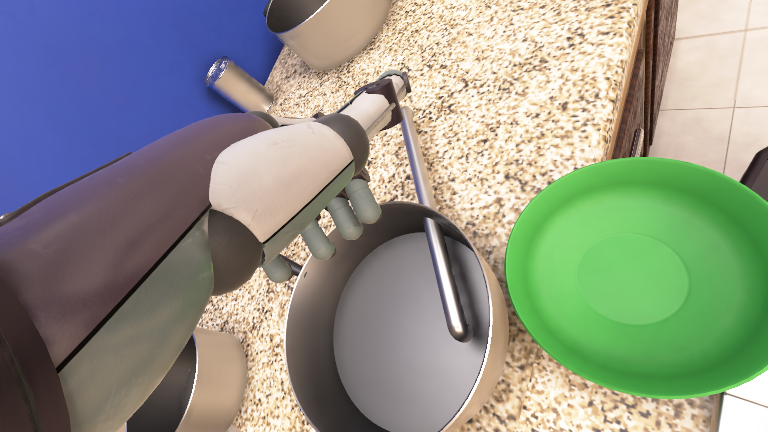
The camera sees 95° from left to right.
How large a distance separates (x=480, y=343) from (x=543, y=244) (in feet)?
0.411

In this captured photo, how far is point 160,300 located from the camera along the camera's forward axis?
0.060m

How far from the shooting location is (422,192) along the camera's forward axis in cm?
43.8

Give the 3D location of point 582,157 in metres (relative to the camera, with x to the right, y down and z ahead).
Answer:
(0.225, -0.066, 0.401)

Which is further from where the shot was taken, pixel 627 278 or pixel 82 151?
pixel 82 151

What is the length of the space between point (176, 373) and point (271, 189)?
69.6 cm

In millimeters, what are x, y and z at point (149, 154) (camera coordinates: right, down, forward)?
(-53, -14, 80)

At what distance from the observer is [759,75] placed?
1.099m

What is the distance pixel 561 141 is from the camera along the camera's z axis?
421 millimetres

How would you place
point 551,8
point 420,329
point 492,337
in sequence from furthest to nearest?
point 551,8 > point 420,329 > point 492,337

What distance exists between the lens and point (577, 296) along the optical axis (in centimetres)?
34.4

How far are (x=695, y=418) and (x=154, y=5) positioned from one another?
1022 mm

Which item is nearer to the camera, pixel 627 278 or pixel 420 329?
pixel 627 278

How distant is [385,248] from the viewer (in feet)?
1.639

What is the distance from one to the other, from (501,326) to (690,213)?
193mm

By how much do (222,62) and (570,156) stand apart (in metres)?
0.747

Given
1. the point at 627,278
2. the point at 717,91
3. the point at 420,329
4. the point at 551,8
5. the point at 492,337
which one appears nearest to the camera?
the point at 492,337

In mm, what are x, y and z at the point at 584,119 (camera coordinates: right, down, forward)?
(236, -114, 416)

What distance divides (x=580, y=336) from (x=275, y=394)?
0.418m

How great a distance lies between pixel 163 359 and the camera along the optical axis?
6.2cm

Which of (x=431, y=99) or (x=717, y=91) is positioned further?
(x=717, y=91)

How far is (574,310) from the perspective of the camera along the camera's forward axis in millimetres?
338

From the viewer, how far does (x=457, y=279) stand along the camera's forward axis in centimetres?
42.3
